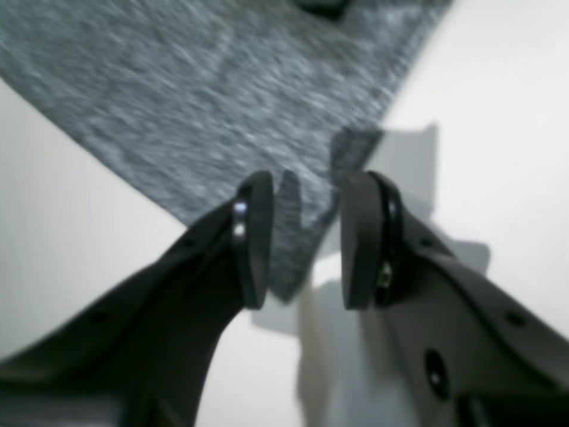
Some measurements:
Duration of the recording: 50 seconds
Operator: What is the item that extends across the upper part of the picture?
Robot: A piece of grey fabric
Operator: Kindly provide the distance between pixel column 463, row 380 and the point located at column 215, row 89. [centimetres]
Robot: Around 14.8 cm
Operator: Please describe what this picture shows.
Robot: Two dark gripper fingers are positioned around the corner of a mottled grey piece of fabric lying on a white surface.
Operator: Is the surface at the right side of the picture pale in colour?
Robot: Yes, the surface there is pale.
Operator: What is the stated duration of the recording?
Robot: 50 seconds
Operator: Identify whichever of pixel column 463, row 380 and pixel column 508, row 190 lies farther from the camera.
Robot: Pixel column 508, row 190
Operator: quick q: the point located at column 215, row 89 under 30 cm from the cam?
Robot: Yes
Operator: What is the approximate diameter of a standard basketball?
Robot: A standard basketball is approximately 24 centimetres in diameter.
